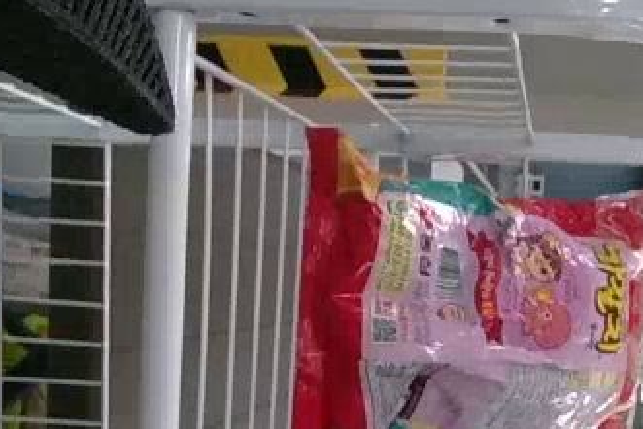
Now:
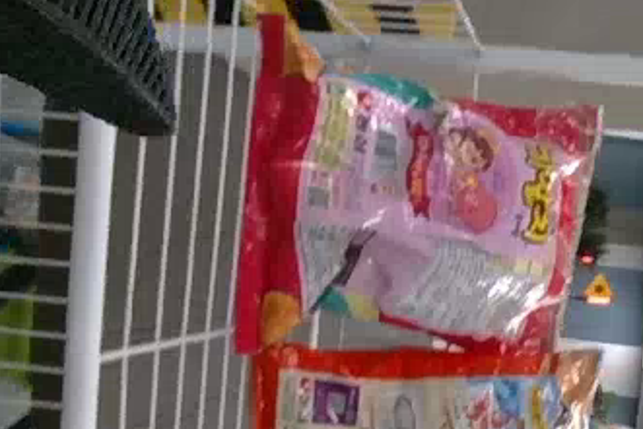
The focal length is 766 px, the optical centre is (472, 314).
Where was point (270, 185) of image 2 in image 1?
[329, 318]
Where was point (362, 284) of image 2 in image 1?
[427, 414]
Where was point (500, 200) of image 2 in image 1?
[573, 313]
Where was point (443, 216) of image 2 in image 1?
[517, 339]
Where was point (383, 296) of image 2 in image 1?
[451, 425]
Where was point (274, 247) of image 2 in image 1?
[336, 385]
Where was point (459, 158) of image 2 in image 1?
[528, 270]
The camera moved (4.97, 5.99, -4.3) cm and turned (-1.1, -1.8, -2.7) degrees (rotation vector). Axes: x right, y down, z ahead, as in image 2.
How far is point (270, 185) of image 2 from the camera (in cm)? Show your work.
In image 1: (329, 318)
Lens distortion: small
With the camera's turn undone = (329, 318) rotated by (1.1, 1.8, 2.7) degrees = (354, 297)
Parallax in y = 297 - 185 = 112 px
Pixels from centre = 297 - 314 = -17 px
Depth = (focal length * move down - pixels from centre * move ahead) / parallax = (766 * 5.99 - (-17) * (-4.3)) / 112 = (4588.34 - 73.1) / 112 = 4515.24 / 112 = 40.3 cm
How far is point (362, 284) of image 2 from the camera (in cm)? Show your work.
In image 1: (427, 414)
Lens distortion: small
With the camera's turn undone = (427, 414) rotated by (1.1, 1.8, 2.7) degrees = (447, 397)
Parallax in y = 397 - 284 = 113 px
Pixels from centre = 397 - 314 = 83 px
Depth = (focal length * move down - pixels from centre * move ahead) / parallax = (766 * 5.99 - 83 * (-4.3)) / 113 = (4588.34 - (-356.9)) / 113 = 4945.24 / 113 = 43.8 cm
